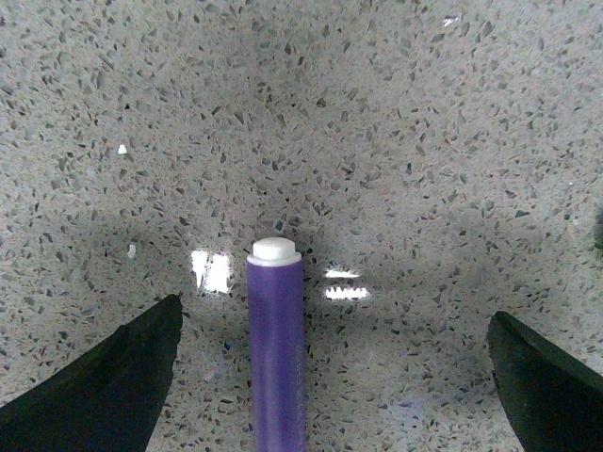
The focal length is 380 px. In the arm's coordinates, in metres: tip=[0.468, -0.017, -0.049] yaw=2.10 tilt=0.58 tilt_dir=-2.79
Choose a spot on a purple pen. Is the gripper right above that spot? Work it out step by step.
Purple pen: pixel (275, 267)
Spot straight below the gripper: (323, 302)
Gap right in the image ≈ -0.016 m
Gap up in the image ≈ 0.010 m
Image right, in the arm's axes = (cos(yaw), sin(yaw)) = (cos(2.10), sin(2.10)) = (-0.505, 0.863)
Image up, in the arm's axes = (-sin(yaw), cos(yaw)) = (-0.863, -0.505)
Move = gap right × image right + gap up × image up = -0.016 × (-0.505, 0.863) + 0.010 × (-0.863, -0.505) = (-0.001, -0.019) m
New position = tip + move = (0.468, -0.017) + (-0.001, -0.019) = (0.467, -0.036) m
Distance to move = √((-0.001)² + (-0.019)²) = 0.019 m
Lined up (within 0.02 m)? 0.019 < 0.02, so yes
